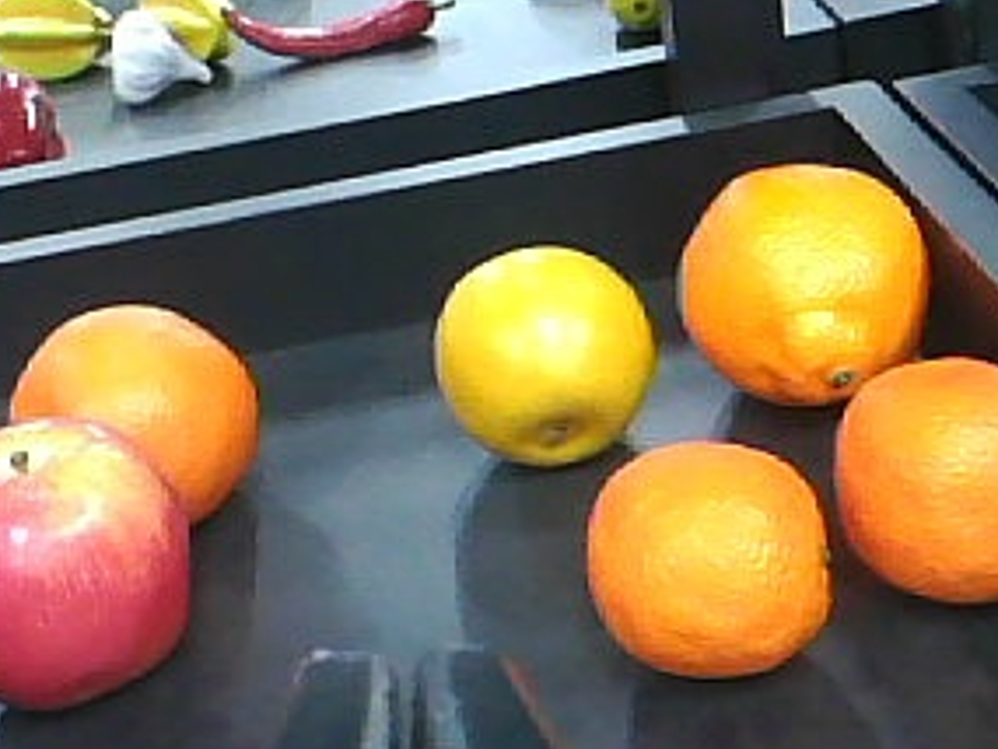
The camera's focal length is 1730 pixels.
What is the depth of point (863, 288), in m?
0.643
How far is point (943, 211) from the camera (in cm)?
66.6
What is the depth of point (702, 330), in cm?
68.1
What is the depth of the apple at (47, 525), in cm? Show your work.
Real span ≈ 9.9 cm
Endpoints: (47, 418), (47, 708)
Span in pixels = 708 - 418 = 290 px
Distance = focal length · real span / span in pixels = 1730 · 9.9 / 290 = 59.1 cm
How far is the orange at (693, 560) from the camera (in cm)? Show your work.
Real span ≈ 7.1 cm
Endpoints: (591, 569), (828, 550)
Span in pixels = √((828 - 591)² + (569 - 550)²) = 238 px
Distance = focal length · real span / span in pixels = 1730 · 7.1 / 238 = 51.6 cm
